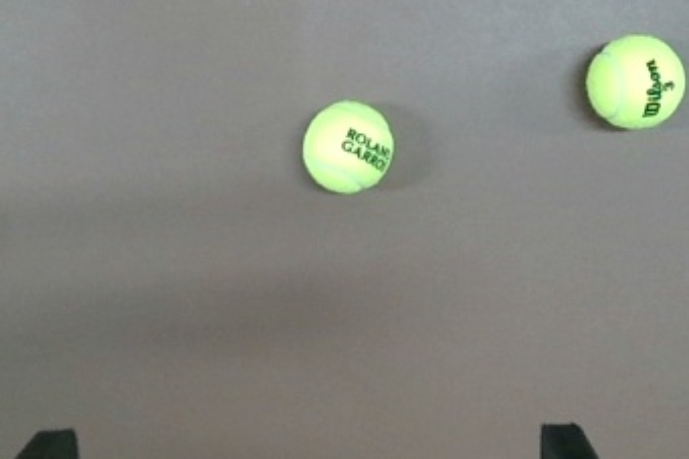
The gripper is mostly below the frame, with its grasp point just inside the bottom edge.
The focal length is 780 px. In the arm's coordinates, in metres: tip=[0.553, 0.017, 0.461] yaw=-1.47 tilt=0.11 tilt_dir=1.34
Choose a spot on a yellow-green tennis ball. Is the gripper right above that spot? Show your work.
Yellow-green tennis ball: at (346, 140)
Spot straight below the gripper: (406, 183)
Error right in the picture: about -0.039 m
Error up in the picture: about 0.038 m
Picture right, in the arm's axes = (cos(yaw), sin(yaw)) = (cos(-1.47), sin(-1.47)) = (0.101, -0.995)
Picture up, in the arm's axes = (-sin(yaw), cos(yaw)) = (0.995, 0.101)
Move = error right * picture right + error up * picture up = -0.039 * (0.101, -0.995) + 0.038 * (0.995, 0.101) = (0.034, 0.043) m
Target = tip + move = (0.553, 0.017) + (0.034, 0.043) = (0.587, 0.060) m
Length of the move = sqrt(0.034^2 + 0.043^2) = 0.055 m
Lined up (within 0.02 m)? 0.055 >= 0.02, so no
